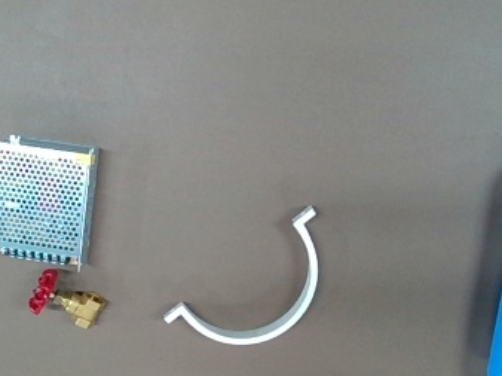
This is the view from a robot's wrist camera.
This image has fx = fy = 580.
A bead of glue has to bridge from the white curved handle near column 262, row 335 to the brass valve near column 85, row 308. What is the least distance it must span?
0.064 m
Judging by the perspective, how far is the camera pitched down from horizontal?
84°
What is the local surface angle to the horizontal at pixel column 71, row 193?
2°
